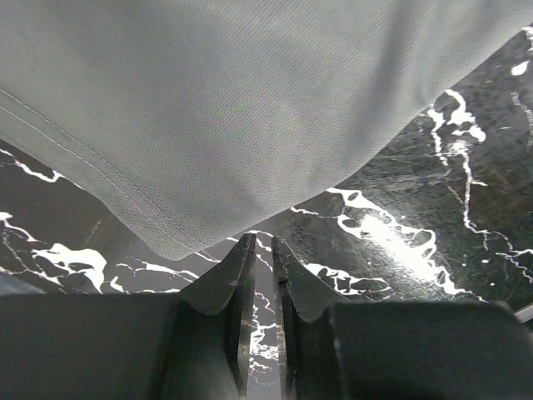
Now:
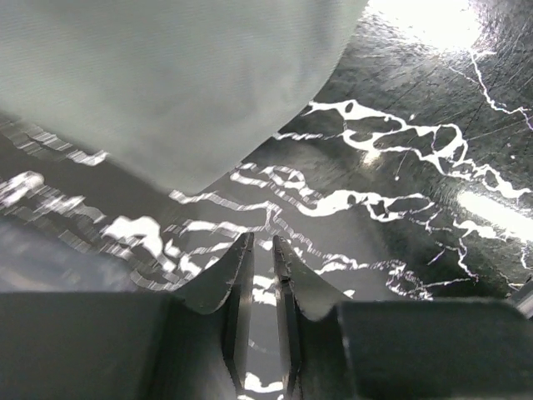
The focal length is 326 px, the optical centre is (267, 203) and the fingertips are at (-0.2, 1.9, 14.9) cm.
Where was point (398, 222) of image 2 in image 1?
[355, 297]
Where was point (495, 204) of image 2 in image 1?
[436, 295]
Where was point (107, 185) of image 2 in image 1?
[53, 207]
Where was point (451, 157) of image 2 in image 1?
[420, 256]
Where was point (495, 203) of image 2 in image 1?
[437, 295]
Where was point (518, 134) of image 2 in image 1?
[474, 249]
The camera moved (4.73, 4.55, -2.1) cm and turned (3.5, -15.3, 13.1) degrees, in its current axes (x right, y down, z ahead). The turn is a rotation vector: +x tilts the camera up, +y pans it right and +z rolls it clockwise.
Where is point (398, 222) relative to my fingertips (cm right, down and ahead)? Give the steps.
Same point in image 1: (355, 297)
Lens distortion: small
Without the rotation = (355, 297) rotated by (-3.5, 15.3, -13.1) degrees = (486, 296)
Shift in x = 486 - 398 = 88 px
Pixels from centre = 486 - 267 = 219 px
Depth = (focal length * move right - pixels from centre * move ahead) / shift = (326 * 4.73 - 219 * (-2.1)) / 88 = (1541.98 - (-459.9)) / 88 = 2001.88 / 88 = 22.7 cm
Right of the camera = (x - centre x) * depth / focal length = (398 - 267) * 22.7 / 326 = 9.1 cm
Down from the camera = (y - centre y) * depth / focal length = (222 - 203) * 22.7 / 326 = 1.3 cm
From the fingertips = (right, down, depth) - fingertips = (9.1, 1.3, 22.7) - (-0.2, 1.9, 14.9) = (9.3, -0.6, 7.8) cm
Would the fingertips close on that exact spot? no
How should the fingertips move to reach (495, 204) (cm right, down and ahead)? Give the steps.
Same point in image 1: (436, 295)
Lens distortion: small
Without the rotation = (436, 295) rotated by (-3.5, 15.3, -13.1) degrees = (597, 277)
Shift in x = 597 - 495 = 102 px
Pixels from centre = 597 - 267 = 330 px
Depth = (focal length * move right - pixels from centre * move ahead) / shift = (326 * 4.73 - 330 * (-2.1)) / 102 = (1541.98 - (-693)) / 102 = 2234.98 / 102 = 21.9 cm
Right of the camera ≈ 15.5 cm
Down from the camera ≈ 0.1 cm
From the fingertips = (right, down, depth) - fingertips = (15.5, 0.1, 21.9) - (-0.2, 1.9, 14.9) = (15.7, -1.8, 7.0) cm
Would the fingertips close on that exact spot? no
